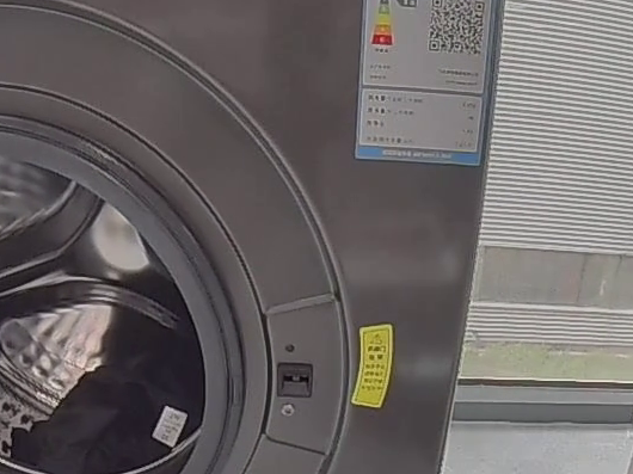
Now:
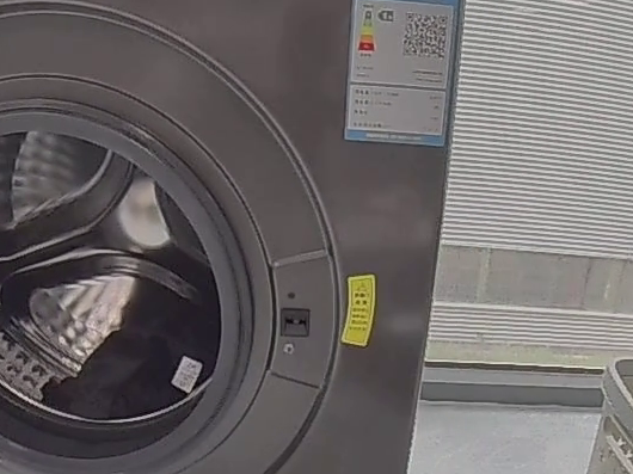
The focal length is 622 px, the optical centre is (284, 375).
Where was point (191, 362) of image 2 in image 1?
[175, 412]
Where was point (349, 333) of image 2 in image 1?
[361, 393]
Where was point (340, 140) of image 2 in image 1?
[349, 158]
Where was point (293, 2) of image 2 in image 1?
out of view
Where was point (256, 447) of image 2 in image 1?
out of view
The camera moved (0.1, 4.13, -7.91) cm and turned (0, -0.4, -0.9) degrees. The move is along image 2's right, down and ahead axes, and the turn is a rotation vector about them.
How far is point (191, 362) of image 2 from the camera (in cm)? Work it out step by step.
In image 1: (175, 412)
Lens distortion: small
Without the rotation = (175, 412) rotated by (0, 0.4, 0.9) degrees = (179, 410)
Shift in y = 410 - 362 = 48 px
Pixels from centre = 410 - 375 = 35 px
Depth = (focal length * move down - pixels from centre * move ahead) / shift = (622 * 4.13 - 35 * (-7.91)) / 48 = (2568.86 - (-276.85)) / 48 = 2845.71 / 48 = 59.3 cm
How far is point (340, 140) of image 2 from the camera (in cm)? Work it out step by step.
In image 1: (349, 158)
Lens distortion: too large to triangulate
Depth ≈ 39.0 cm
